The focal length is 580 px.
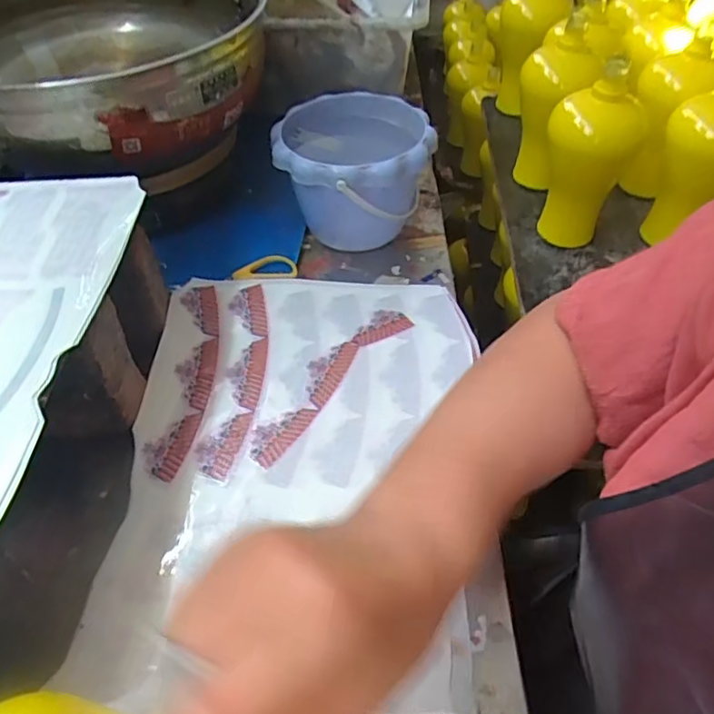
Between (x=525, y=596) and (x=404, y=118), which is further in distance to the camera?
(x=404, y=118)

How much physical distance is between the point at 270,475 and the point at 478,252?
0.956m

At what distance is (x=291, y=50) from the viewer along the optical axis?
70.4 centimetres

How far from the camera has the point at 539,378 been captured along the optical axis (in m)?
0.322

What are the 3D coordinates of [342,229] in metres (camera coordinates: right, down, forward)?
(-0.015, -0.129, 0.585)

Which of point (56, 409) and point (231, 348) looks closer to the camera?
point (56, 409)

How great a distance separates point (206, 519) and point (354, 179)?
0.308 m

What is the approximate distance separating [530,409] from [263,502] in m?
0.209

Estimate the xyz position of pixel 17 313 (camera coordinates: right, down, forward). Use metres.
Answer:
(-0.219, -0.028, 0.373)

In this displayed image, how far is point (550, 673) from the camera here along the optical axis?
14.83 inches

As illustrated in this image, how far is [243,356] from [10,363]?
0.662 feet

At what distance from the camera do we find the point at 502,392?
1.047 feet

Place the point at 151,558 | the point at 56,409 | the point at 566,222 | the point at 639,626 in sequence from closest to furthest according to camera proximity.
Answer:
the point at 639,626, the point at 151,558, the point at 56,409, the point at 566,222

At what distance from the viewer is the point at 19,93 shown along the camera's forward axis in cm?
45.0

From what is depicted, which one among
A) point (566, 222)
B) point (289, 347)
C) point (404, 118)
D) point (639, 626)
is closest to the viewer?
point (639, 626)

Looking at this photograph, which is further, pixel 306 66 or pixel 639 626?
pixel 306 66

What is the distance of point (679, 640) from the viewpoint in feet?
0.690

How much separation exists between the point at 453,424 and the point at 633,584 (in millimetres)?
110

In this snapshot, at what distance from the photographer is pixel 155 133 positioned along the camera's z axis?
1.617 feet

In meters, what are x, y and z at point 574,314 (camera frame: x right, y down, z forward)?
(0.127, -0.025, 0.337)

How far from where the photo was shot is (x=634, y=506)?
0.254 meters

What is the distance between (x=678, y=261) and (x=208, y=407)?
0.357 metres

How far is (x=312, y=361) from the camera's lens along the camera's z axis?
0.511m
